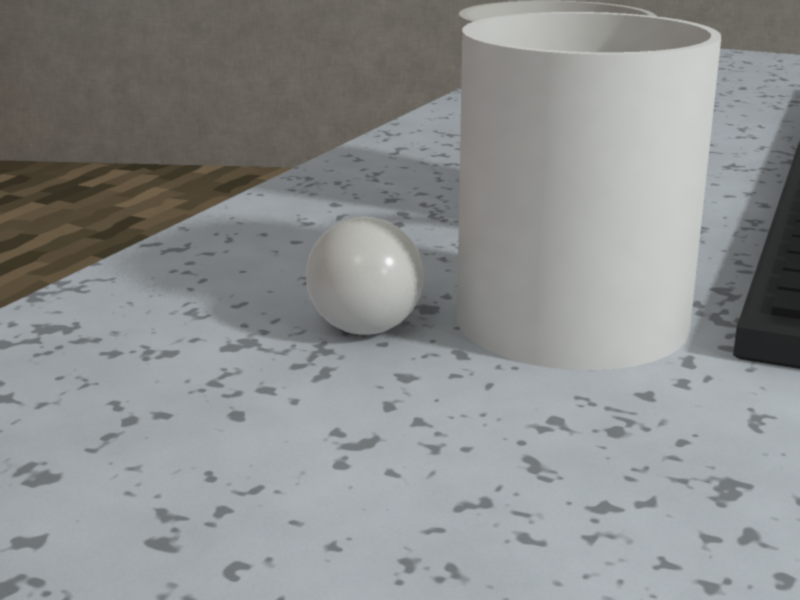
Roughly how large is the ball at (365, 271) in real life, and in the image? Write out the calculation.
True span: about 3.9 cm
Opposite edges: (365, 217), (365, 334)
Apparent span = 334 - 217 = 117 px
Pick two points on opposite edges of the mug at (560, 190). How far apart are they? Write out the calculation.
True span: about 7.8 cm
Opposite edges: (459, 188), (704, 193)
Apparent span = sqrt((704 - 459)^2 + (193 - 188)^2) = 245 px
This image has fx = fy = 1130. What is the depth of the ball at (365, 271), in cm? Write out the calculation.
Distance from the camera = focal length * true span / apparent span = 1130 * 3.9 / 117 = 37.7 cm
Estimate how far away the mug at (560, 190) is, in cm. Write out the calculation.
Distance from the camera = focal length * true span / apparent span = 1130 * 7.8 / 245 = 36.0 cm
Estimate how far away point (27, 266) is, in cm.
268.7
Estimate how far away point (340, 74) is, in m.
3.35
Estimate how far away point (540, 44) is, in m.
0.40
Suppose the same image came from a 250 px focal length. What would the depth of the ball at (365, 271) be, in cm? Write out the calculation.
Distance from the camera = focal length * true span / apparent span = 250 * 3.9 / 117 = 8.3 cm
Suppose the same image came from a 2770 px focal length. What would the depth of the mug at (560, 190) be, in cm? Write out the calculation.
Distance from the camera = focal length * true span / apparent span = 2770 * 7.8 / 245 = 88.2 cm
